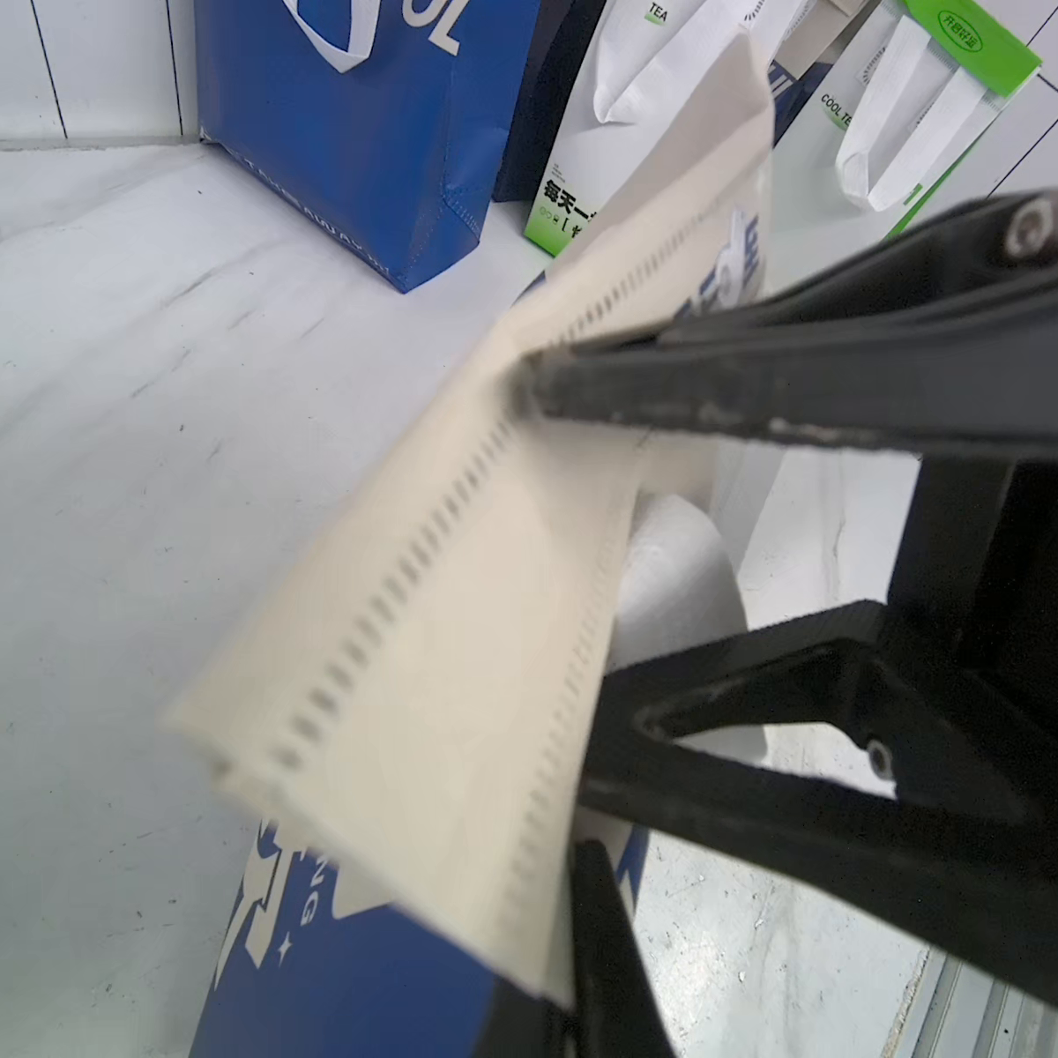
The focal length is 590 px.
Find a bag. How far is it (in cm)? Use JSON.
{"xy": [359, 97], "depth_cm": 36.1}
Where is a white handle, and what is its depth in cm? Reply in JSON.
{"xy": [905, 49], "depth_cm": 42.6}
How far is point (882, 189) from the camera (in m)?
0.446
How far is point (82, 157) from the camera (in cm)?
38.5
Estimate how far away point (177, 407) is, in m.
0.321
